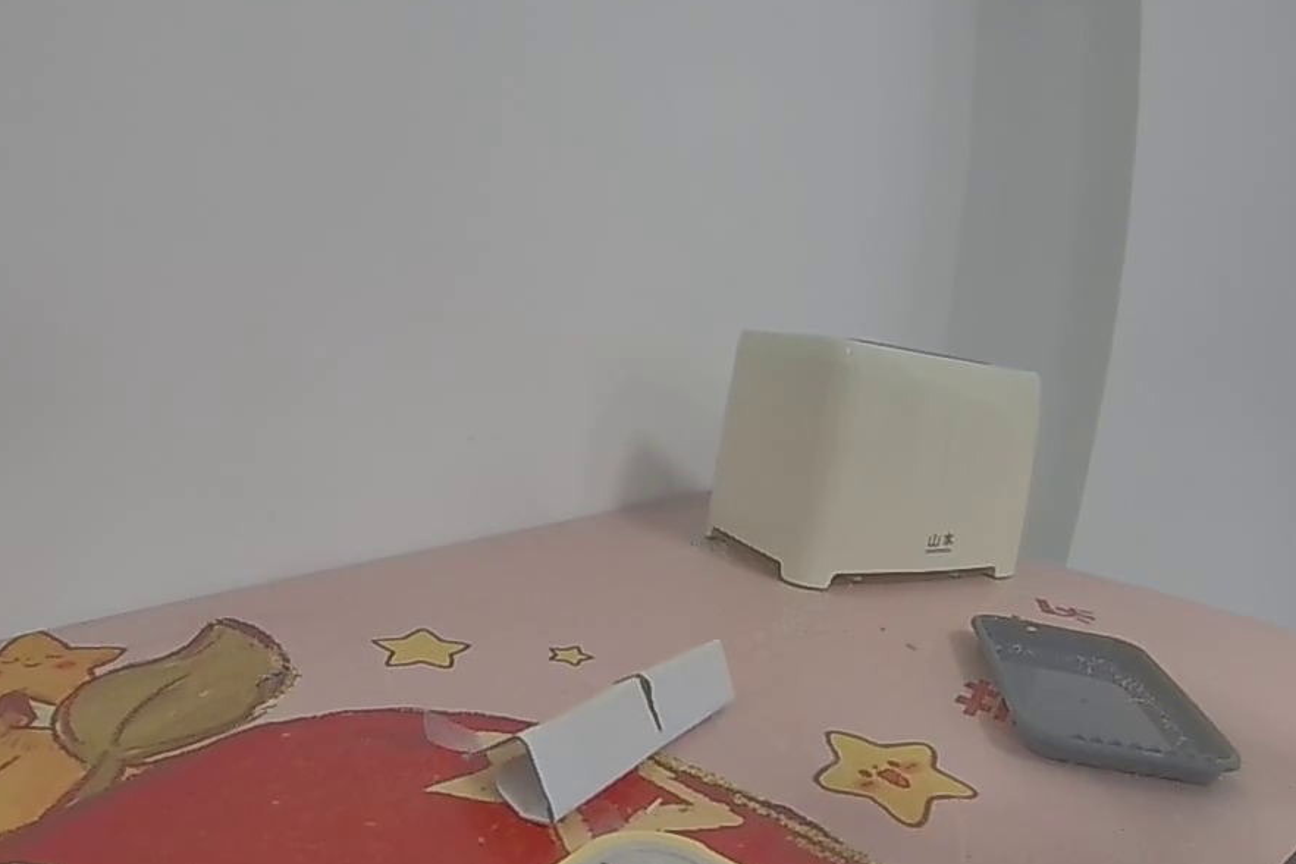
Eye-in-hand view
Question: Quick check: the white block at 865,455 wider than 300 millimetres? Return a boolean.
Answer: False

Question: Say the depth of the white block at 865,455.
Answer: 0.470 metres

